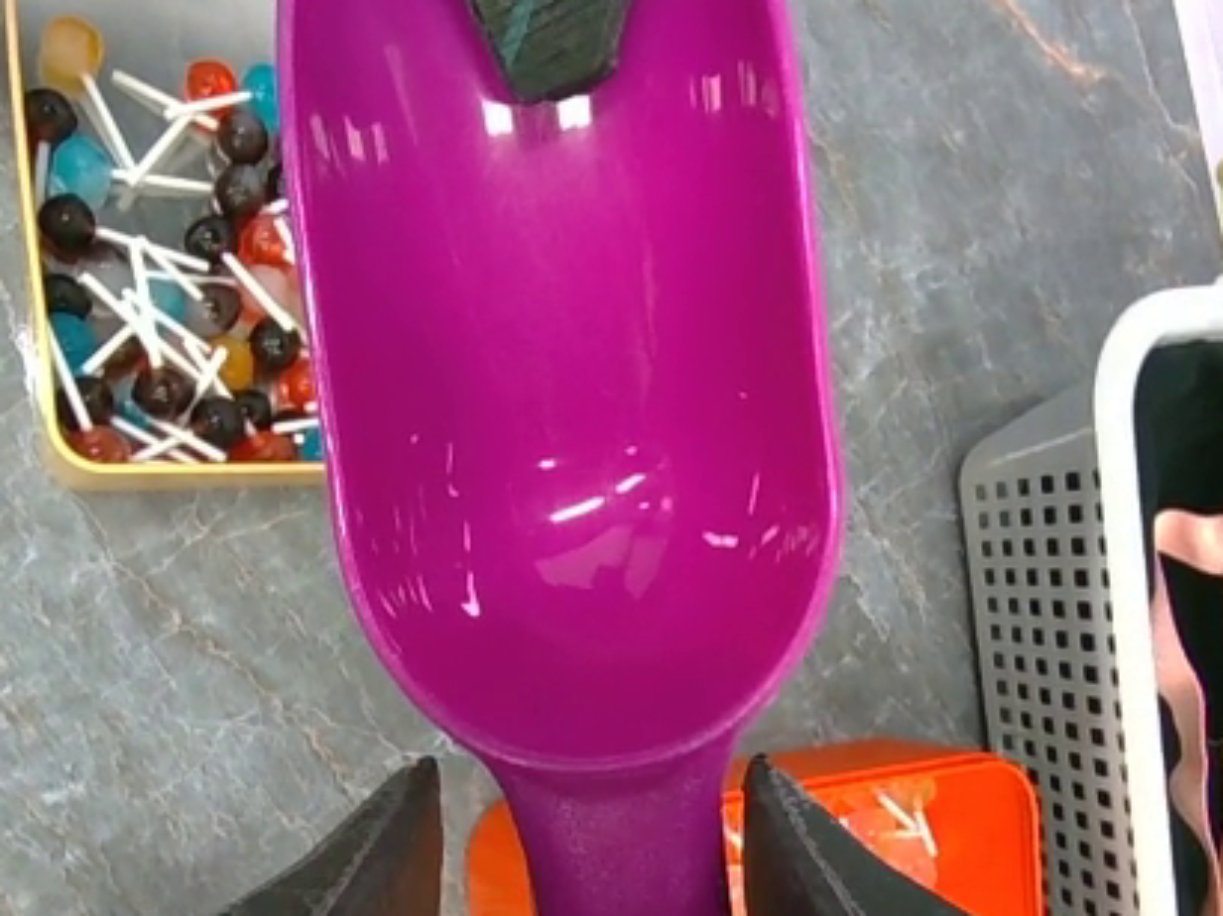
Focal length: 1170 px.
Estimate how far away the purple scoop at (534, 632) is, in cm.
13.2
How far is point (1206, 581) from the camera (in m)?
0.404
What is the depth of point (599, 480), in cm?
14.5
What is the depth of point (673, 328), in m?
0.142
